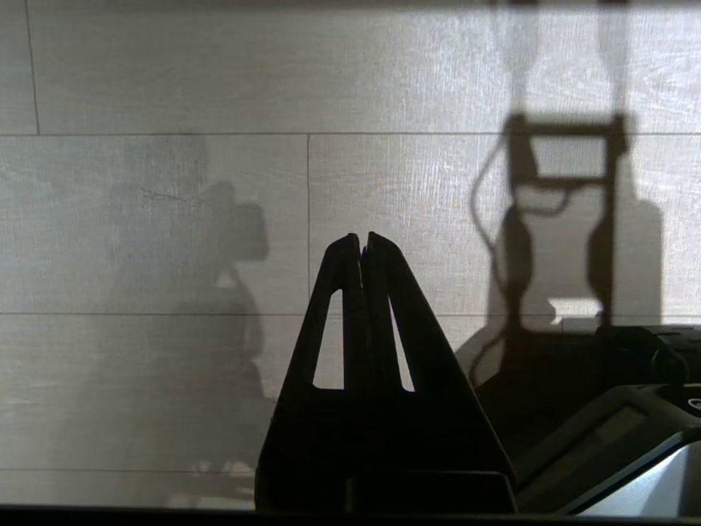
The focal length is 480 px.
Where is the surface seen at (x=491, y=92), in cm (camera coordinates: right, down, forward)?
(14.4, -17.6, 50.1)

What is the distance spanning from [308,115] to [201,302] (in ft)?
0.78

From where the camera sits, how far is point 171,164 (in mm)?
499

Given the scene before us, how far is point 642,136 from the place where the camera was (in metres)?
0.52

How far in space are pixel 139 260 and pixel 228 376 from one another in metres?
0.17

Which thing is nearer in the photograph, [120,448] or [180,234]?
[180,234]

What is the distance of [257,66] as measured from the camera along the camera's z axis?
48.6 cm

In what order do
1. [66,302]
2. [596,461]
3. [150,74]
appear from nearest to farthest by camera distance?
[596,461], [150,74], [66,302]

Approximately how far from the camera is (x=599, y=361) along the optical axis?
55.8 cm

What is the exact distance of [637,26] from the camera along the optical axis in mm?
495

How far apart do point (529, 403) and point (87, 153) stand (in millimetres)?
571

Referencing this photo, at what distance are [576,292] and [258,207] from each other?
14.35 inches

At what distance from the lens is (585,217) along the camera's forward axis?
529 mm

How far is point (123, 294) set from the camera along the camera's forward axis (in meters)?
0.52

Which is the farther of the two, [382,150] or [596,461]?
[382,150]

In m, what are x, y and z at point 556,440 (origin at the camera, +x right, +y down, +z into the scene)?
(0.161, 0.140, 0.381)

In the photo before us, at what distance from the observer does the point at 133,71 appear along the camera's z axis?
18.97 inches

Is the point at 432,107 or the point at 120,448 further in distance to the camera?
the point at 120,448

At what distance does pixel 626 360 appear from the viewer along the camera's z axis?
489 millimetres

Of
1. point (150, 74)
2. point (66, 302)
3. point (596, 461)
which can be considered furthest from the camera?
point (66, 302)

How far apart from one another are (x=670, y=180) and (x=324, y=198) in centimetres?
36.8

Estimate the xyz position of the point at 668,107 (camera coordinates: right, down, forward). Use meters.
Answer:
(0.326, -0.161, 0.511)

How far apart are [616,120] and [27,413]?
745mm
